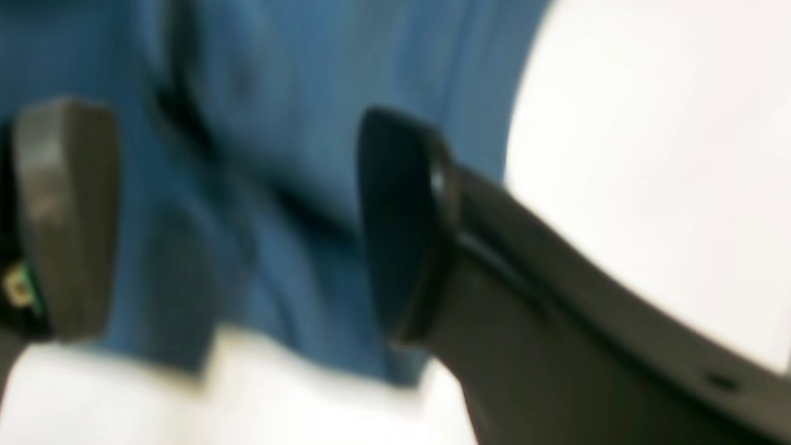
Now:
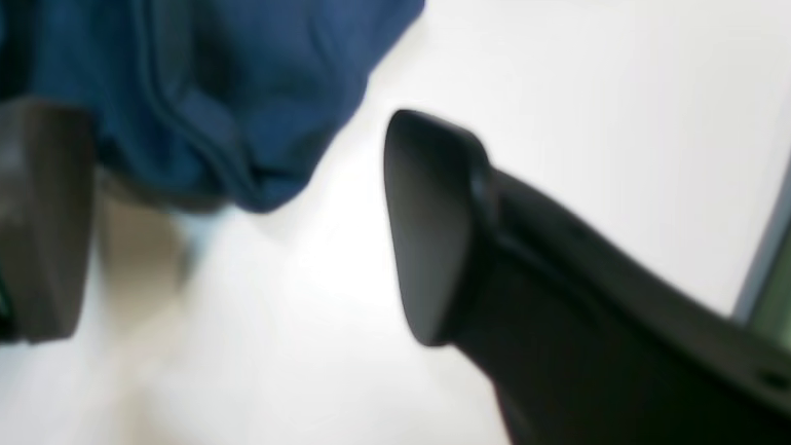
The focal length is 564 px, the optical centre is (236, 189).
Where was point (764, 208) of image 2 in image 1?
hidden
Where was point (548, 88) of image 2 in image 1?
hidden
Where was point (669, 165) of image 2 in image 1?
hidden
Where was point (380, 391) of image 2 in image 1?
out of view
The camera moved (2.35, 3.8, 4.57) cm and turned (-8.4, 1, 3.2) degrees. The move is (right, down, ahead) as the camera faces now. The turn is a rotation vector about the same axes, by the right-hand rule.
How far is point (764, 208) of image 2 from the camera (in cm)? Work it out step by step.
Same point in image 1: hidden, so can't triangulate
Depth: about 17.3 cm
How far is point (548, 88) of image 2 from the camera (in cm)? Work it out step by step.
Same point in image 1: hidden, so can't triangulate
Depth: about 14.8 cm
